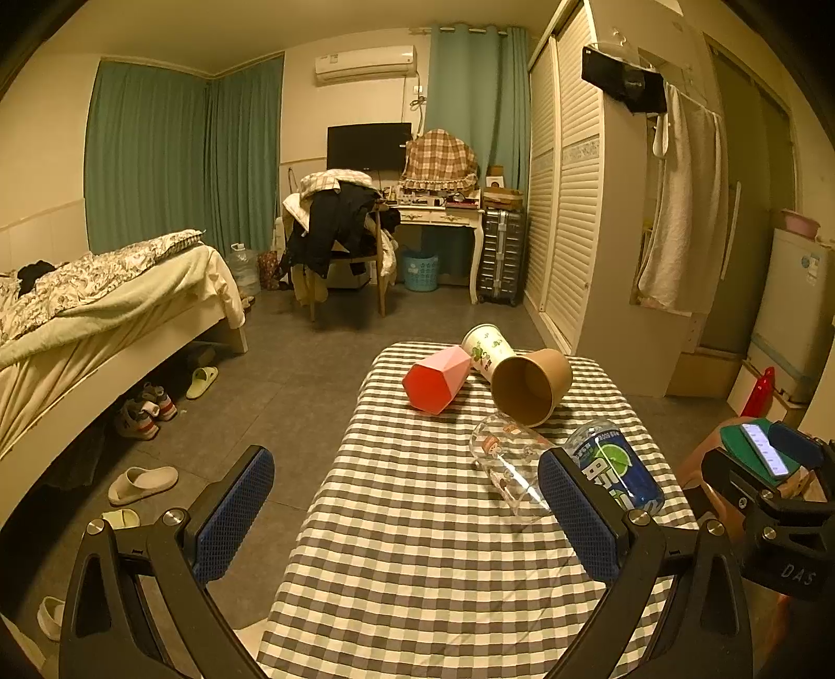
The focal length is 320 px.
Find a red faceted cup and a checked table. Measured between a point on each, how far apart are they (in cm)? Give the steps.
Red faceted cup: at (435, 378), depth ≈ 37.4 cm
Checked table: at (417, 548), depth ≈ 22.9 cm
Offset across the image ≈ 13.3 cm
Depth offset = 37.4 − 22.9 = 14.5 cm
Distance = √(offset across the image² + depth offset²) = √(13.3² + 14.5²) = 19.7 cm
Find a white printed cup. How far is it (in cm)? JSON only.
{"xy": [486, 352], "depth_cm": 44.0}
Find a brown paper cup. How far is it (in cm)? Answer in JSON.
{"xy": [530, 383], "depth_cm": 38.4}
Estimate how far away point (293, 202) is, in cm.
158.8
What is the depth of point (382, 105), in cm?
212.3
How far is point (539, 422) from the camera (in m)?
0.35
